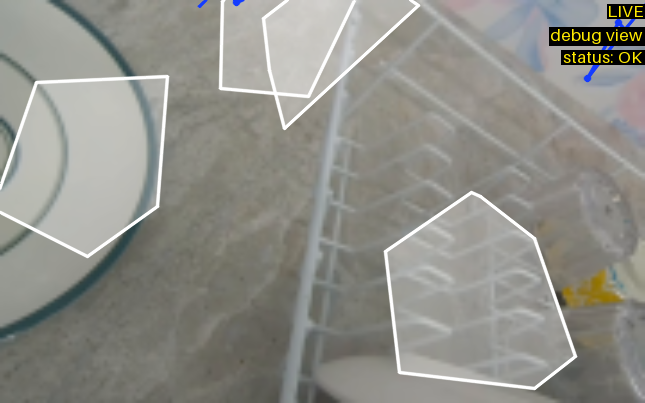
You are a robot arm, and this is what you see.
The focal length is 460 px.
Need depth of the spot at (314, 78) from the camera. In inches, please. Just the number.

14.6

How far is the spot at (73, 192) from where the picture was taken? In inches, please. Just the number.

9.9

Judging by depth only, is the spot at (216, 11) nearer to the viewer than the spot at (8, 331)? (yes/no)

no

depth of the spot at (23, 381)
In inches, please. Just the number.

8.9

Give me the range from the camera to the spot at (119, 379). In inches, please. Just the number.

9.5

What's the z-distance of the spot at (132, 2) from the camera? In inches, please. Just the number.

12.3

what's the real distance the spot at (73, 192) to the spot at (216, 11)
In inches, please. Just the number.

6.4

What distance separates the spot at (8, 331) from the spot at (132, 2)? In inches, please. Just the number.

7.7

